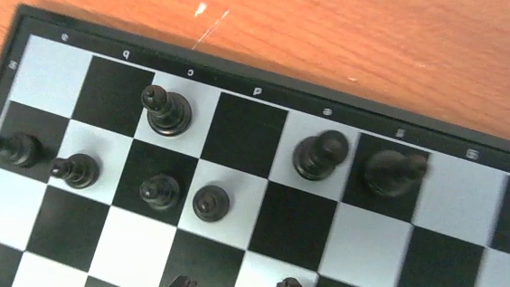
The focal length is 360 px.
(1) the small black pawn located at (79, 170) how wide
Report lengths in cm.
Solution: 1.4 cm
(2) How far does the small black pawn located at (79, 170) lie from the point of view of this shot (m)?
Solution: 0.148 m
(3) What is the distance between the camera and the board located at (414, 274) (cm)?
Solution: 14.6 cm
